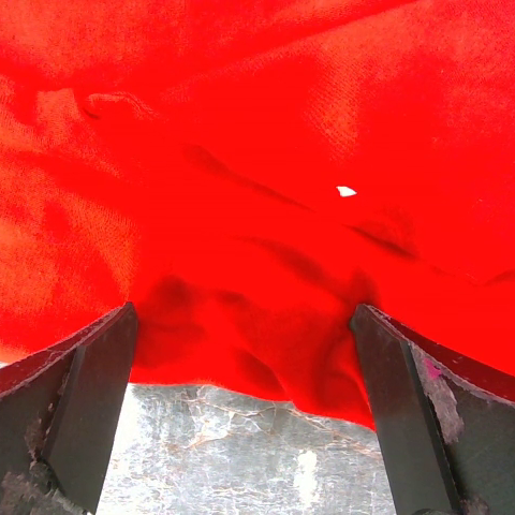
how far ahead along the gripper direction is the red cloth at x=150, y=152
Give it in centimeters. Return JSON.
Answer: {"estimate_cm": 3.9}
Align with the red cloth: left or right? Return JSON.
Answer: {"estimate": "left"}
